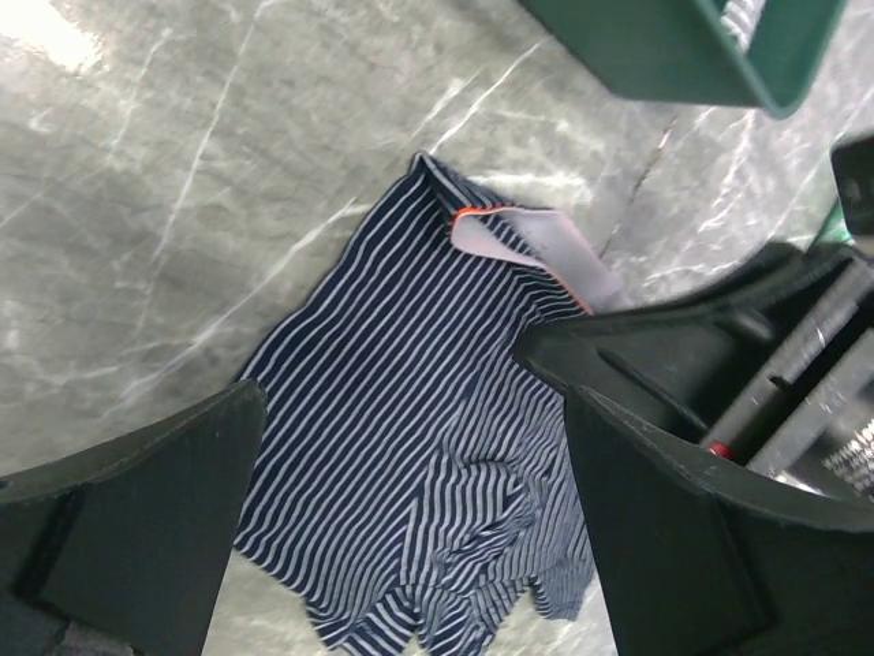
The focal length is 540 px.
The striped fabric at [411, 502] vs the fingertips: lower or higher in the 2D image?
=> lower
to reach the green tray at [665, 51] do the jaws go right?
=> yes
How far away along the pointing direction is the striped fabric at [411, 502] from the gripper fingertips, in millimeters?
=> 28mm
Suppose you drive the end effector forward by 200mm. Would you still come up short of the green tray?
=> no
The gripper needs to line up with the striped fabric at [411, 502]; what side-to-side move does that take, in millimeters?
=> left by 7mm
